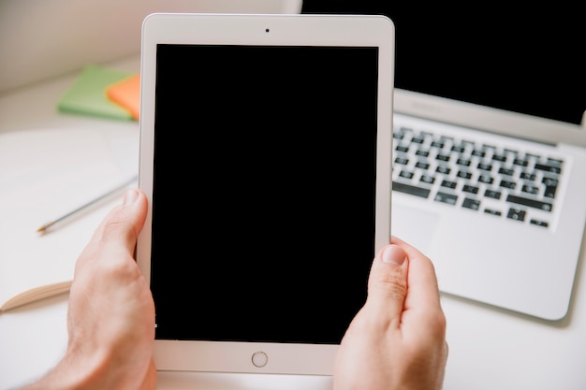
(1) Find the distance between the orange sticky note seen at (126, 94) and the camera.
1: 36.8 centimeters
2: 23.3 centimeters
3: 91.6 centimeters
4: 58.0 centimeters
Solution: 3
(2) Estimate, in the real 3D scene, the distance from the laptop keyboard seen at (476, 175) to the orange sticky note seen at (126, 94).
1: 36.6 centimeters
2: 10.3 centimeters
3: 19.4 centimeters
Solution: 1
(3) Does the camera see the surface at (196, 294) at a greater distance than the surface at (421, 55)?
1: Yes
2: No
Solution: 2
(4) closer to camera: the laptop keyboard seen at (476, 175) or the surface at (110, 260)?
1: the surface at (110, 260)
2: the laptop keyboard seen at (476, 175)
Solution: 1
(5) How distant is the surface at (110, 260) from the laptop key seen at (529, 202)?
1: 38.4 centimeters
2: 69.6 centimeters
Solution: 1
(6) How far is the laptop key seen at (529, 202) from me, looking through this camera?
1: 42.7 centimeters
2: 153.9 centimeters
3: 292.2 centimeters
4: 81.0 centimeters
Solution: 4
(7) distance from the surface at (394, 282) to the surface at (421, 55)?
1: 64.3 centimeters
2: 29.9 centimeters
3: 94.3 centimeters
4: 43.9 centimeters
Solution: 2
